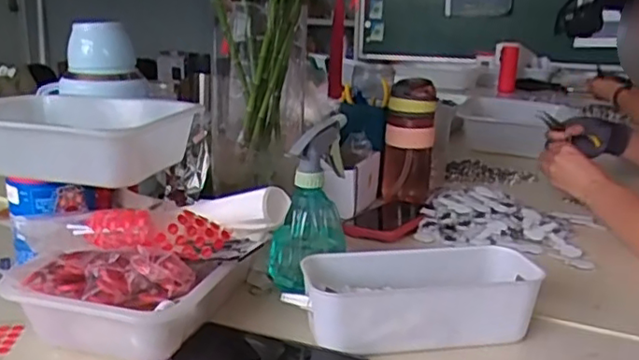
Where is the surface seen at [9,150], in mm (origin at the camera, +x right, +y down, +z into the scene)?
(-311, -30, 610)

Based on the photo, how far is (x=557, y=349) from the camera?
579mm

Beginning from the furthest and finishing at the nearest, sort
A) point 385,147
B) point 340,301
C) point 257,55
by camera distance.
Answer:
point 385,147 > point 257,55 > point 340,301

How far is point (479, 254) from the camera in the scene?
617 millimetres

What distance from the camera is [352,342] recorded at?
54.7cm

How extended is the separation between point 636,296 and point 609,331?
11.5cm

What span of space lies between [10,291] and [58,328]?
0.052 meters

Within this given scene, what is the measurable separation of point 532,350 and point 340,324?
18.6cm

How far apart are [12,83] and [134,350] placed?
59.29 inches

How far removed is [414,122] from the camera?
945 mm

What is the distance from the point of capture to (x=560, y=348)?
580mm

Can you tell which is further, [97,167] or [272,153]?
[272,153]

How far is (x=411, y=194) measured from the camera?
3.351 feet

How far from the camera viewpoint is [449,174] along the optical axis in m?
1.146

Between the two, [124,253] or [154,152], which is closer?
[124,253]

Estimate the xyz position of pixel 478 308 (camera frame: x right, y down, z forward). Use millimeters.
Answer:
(142, 115, 555)

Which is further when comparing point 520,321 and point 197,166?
point 197,166

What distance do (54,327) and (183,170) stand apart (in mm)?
317

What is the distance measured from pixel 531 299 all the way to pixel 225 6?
0.481 metres

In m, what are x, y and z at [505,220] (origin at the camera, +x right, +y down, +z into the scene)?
(0.251, 0.054, 0.842)

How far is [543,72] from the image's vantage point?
8.139ft

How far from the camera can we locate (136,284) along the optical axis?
537 mm

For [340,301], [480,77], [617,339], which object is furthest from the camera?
[480,77]
